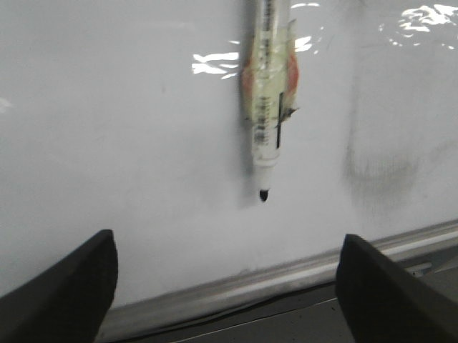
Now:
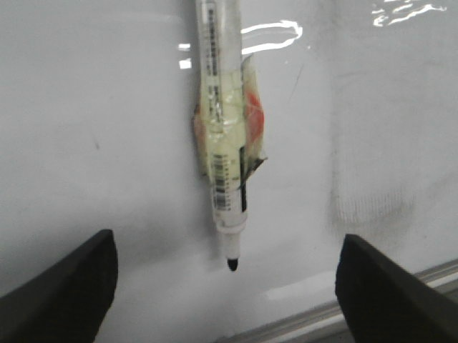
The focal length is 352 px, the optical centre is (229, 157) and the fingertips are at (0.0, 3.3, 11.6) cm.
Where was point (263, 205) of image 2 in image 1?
[291, 153]
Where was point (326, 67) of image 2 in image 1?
[352, 38]
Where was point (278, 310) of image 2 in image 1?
[296, 250]
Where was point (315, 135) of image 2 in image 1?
[338, 96]
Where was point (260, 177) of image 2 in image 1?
[290, 130]
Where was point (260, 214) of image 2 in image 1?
[288, 161]
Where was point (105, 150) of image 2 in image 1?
[169, 93]
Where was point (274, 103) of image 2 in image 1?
[307, 65]
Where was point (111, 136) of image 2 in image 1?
[175, 82]
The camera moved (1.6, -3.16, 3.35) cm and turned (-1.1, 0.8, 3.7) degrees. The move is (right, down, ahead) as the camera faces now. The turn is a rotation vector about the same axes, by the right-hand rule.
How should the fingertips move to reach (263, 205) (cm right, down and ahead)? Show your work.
Match in image 1: (291, 153)
Lens distortion: small
With the camera's turn undone = (291, 153) rotated by (1.1, -0.8, -3.7) degrees = (285, 142)
Parallax in y = 142 − 205 = -63 px
Pixels from centre = 142 − 157 = -15 px
Depth = (focal length × move down − pixels from centre × move ahead) / parallax = (352 × (-3.16) − (-15) × 3.35) / (-63) = (-1112.32 − (-50.25)) / (-63) = -1062.07 / (-63) = 16.9 cm
Right of the camera = (x − centre x) × depth / focal length = (263 − 229) × 16.9 / 352 = 1.6 cm
Down from the camera = (y − centre y) × depth / focal length = (205 − 157) × 16.9 / 352 = 2.3 cm
Offset = (right, down, depth) − fingertips = (1.6, 2.3, 16.9) − (0.0, 3.3, 11.6) = (1.6, -1.0, 5.3) cm
Between the fingers? no
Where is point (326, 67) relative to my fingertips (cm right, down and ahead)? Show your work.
Match in image 1: (352, 38)
Lens distortion: small
With the camera's turn undone = (352, 38) rotated by (1.1, -0.8, -3.7) degrees = (339, 23)
Parallax in y = 23 − 67 = -44 px
Pixels from centre = 23 − 157 = -134 px
Depth = (focal length × move down − pixels from centre × move ahead) / parallax = (352 × (-3.16) − (-134) × 3.35) / (-44) = (-1112.32 − (-448.9)) / (-44) = -663.42 / (-44) = 15.1 cm
Right of the camera = (x − centre x) × depth / focal length = (326 − 229) × 15.1 / 352 = 4.2 cm
Down from the camera = (y − centre y) × depth / focal length = (67 − 157) × 15.1 / 352 = -3.9 cm
Offset = (right, down, depth) − fingertips = (4.2, -3.9, 15.1) − (0.0, 3.3, 11.6) = (4.2, -7.2, 3.5) cm
Between the fingers? no
